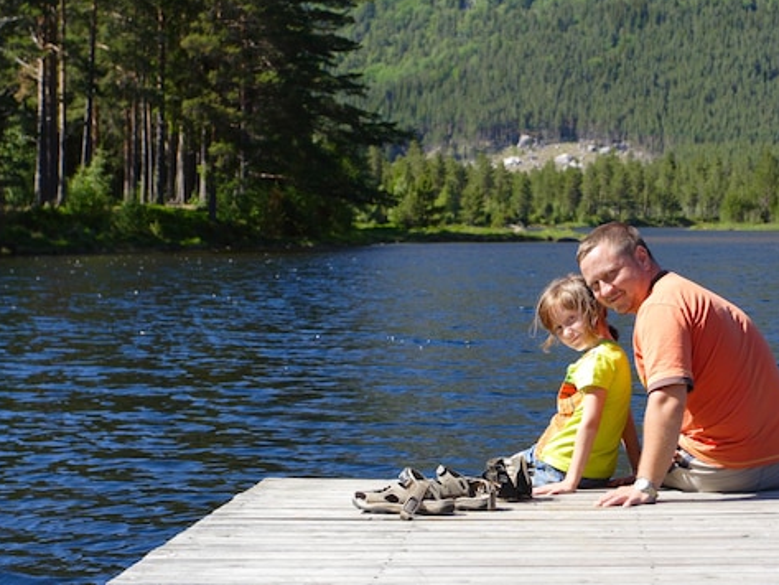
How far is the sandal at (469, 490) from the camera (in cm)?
821.1
